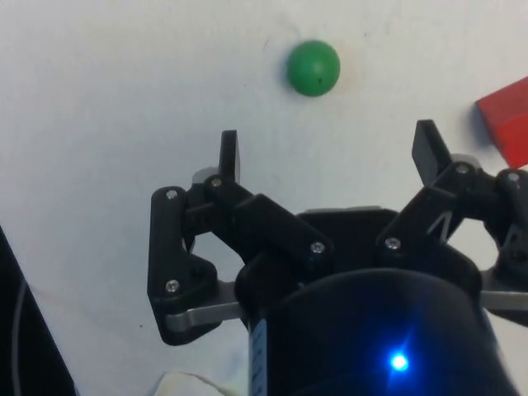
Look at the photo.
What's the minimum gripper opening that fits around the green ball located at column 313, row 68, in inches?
1.7 in
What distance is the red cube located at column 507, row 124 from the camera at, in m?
0.399 m
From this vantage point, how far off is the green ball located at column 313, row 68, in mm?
390 mm
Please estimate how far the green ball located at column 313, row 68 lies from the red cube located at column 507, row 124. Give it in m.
0.160 m
